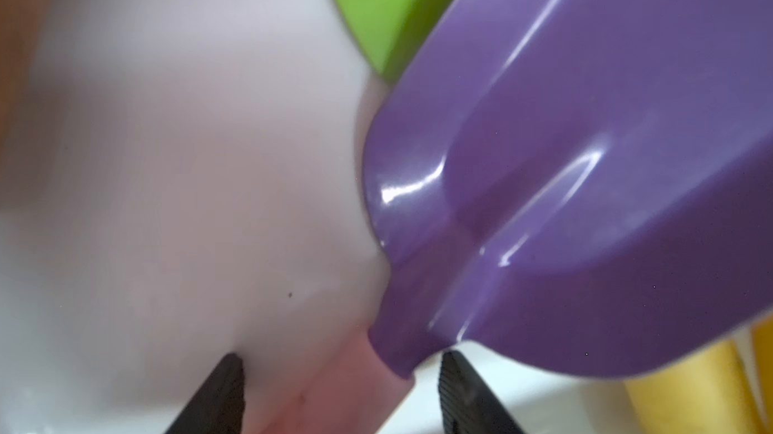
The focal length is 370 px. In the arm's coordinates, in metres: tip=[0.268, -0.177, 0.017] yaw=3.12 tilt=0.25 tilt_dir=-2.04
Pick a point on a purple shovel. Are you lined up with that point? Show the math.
Purple shovel: at (644, 126)
Going straight down, the gripper lands at: (341, 375)
Offset right in the image ≈ 0.053 m
Offset up in the image ≈ 0.062 m
Image right, in the arm's axes = (cos(yaw), sin(yaw)) = (cos(3.12), sin(3.12)) = (-1.000, 0.022)
Image up, in the arm's axes = (-sin(yaw), cos(yaw)) = (-0.022, -1.000)
Move = offset right · image right + offset up · image up = 0.053 · (-1.000, 0.022) + 0.062 · (-0.022, -1.000) = (-0.054, -0.061) m
New position = tip + move = (0.268, -0.177) + (-0.054, -0.061) = (0.214, -0.238) m
Length of the move = √((-0.054)² + (-0.061)²) = 0.081 m
Lined up (within 0.02 m)? 0.081 ≥ 0.02, so no
